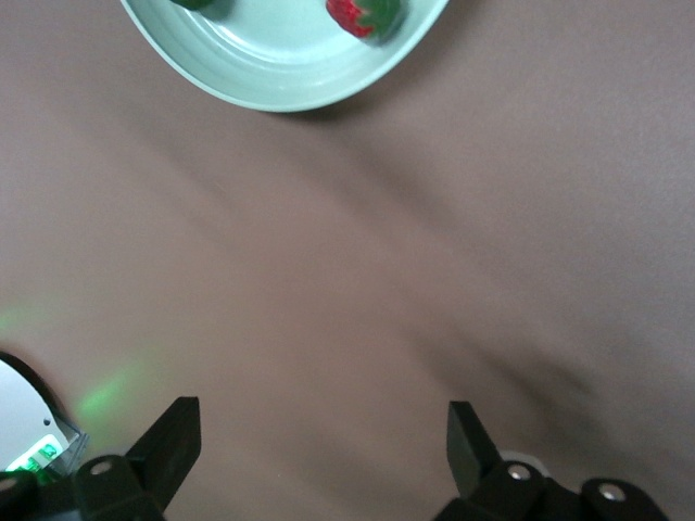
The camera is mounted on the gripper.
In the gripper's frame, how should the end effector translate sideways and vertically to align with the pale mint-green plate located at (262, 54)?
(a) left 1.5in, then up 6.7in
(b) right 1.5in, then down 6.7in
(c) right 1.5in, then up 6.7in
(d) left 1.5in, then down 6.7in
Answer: (a) left 1.5in, then up 6.7in
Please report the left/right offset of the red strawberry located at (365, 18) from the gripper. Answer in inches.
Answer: right 0.7in
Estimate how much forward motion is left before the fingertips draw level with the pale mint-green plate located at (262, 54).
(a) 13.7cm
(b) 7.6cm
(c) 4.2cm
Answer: (b) 7.6cm
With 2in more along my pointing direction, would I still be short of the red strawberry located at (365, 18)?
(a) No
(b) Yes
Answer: (a) No
